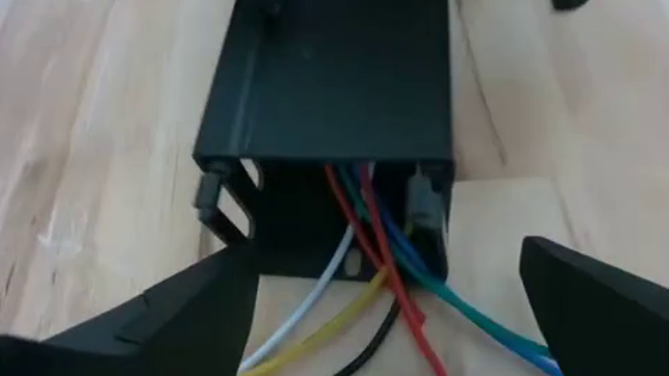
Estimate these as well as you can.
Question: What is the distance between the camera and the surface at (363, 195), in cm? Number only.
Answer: 11.7

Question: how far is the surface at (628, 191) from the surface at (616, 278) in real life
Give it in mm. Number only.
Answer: 45

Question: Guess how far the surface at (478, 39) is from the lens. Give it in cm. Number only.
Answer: 14.1

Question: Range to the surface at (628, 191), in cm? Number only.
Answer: 11.3

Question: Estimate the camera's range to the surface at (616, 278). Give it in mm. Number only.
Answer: 79

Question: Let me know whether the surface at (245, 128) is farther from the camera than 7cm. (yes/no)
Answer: Yes.

